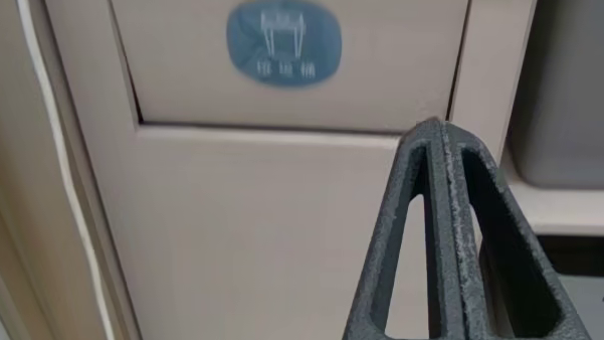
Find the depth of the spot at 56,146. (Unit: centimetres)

59.8

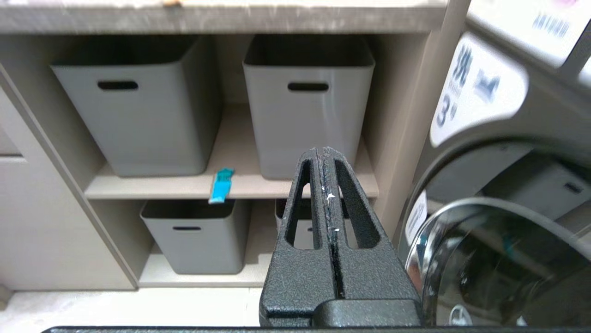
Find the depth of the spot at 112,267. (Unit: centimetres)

88.9

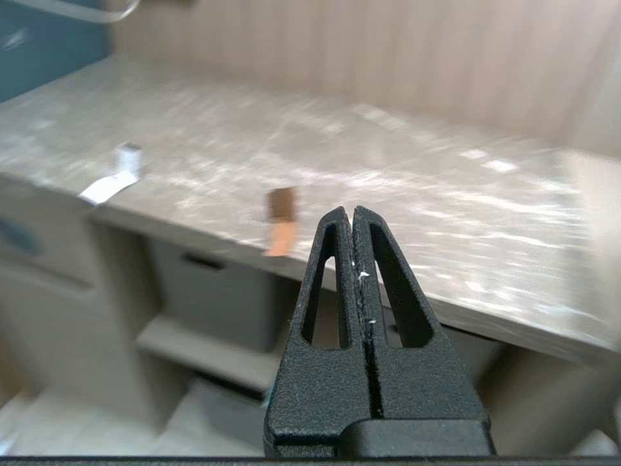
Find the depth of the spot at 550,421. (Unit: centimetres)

53.7

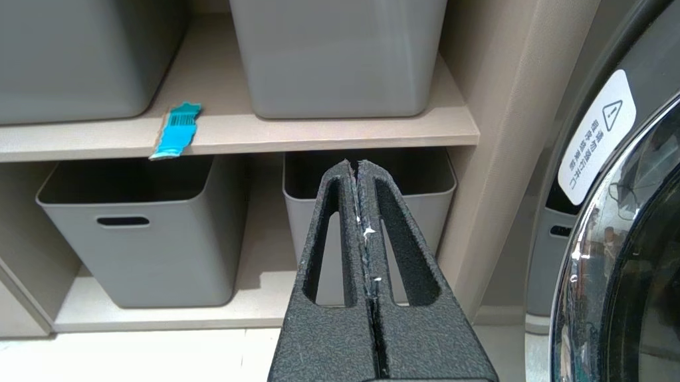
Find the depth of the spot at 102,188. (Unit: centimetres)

74.3

